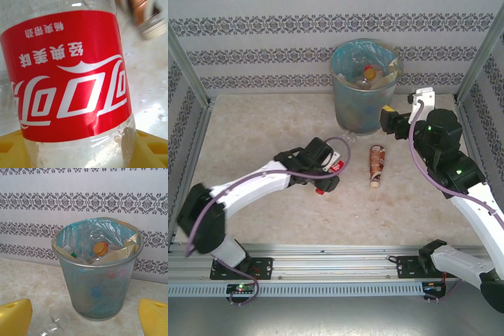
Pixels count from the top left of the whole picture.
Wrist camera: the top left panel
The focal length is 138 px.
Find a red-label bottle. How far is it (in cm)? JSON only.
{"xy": [67, 77], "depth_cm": 5.8}
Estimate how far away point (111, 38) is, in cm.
6.6
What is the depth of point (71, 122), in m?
0.06
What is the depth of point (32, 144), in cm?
6.4
